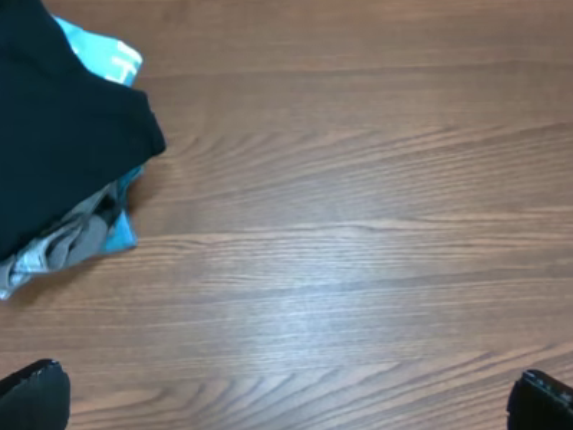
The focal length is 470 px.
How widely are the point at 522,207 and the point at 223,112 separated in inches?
15.45

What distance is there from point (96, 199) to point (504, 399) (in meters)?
0.476

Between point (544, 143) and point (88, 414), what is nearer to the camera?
point (88, 414)

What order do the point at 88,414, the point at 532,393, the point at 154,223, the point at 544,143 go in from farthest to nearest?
1. the point at 544,143
2. the point at 154,223
3. the point at 88,414
4. the point at 532,393

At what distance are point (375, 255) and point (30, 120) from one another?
1.227ft

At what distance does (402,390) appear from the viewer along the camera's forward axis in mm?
496

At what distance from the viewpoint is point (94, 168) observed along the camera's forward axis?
0.403 metres

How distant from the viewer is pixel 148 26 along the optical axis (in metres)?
0.617

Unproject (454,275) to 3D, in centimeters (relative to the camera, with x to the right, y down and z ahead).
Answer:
(19.7, 7.1, 54.3)

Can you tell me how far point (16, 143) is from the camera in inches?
15.34

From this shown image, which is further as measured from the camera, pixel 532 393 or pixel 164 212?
pixel 164 212

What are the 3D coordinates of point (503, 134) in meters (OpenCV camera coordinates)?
(0.287, -0.106, 0.614)

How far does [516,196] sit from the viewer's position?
58.5 centimetres

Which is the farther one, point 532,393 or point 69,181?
point 69,181

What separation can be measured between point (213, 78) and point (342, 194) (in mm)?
223

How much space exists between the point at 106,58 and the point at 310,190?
26.2 centimetres

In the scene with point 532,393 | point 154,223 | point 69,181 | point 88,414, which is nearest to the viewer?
point 532,393

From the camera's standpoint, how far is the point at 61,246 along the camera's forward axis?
42.9 cm

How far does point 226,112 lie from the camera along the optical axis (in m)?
0.585

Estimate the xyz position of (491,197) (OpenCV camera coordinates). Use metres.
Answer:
(0.258, -0.022, 0.582)

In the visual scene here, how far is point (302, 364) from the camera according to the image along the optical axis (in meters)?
0.495

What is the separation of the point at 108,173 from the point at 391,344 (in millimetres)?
340

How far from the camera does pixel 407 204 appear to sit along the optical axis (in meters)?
0.567
